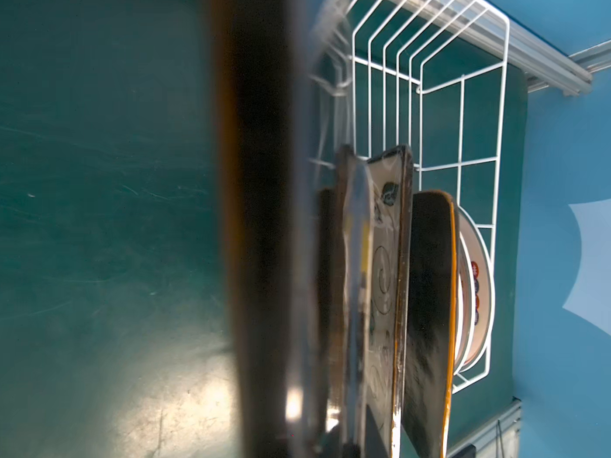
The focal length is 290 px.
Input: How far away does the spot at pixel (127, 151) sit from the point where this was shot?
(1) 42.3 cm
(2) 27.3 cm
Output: 2
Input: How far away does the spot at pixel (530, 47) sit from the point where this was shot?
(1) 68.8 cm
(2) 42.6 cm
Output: 2
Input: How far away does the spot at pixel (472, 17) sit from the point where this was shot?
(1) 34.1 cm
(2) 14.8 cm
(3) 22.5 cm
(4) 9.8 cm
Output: 1
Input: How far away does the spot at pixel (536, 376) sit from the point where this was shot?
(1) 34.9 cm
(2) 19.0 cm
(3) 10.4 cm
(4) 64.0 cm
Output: 4
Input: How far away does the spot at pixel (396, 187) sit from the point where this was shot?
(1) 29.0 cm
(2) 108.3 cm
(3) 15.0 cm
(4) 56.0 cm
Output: 3
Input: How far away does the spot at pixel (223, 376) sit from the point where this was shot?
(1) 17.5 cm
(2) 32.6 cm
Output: 2
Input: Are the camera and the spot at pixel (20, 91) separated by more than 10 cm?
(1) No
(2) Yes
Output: 2
